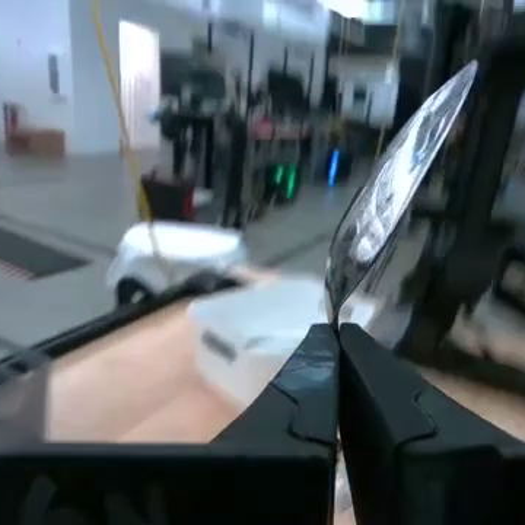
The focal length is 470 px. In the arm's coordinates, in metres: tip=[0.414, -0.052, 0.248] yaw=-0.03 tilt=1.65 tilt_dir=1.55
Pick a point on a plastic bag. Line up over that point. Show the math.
Plastic bag: at (401, 161)
Spot straight below the gripper: (328, 348)
Error right in the image: about 0.010 m
Error up in the image: about 0.004 m
Image right, in the arm's axes = (cos(yaw), sin(yaw)) = (cos(-0.03), sin(-0.03)) = (1.000, -0.030)
Image up, in the arm's axes = (-sin(yaw), cos(yaw)) = (0.030, 1.000)
Move = error right * image right + error up * image up = 0.010 * (1.000, -0.030) + 0.004 * (0.030, 1.000) = (0.010, 0.004) m
New position = tip + move = (0.414, -0.052) + (0.010, 0.004) = (0.424, -0.048) m
Length of the move = sqrt(0.010^2 + 0.004^2) = 0.011 m
Lined up before moving (within 0.02 m)? 0.011 < 0.02, so yes
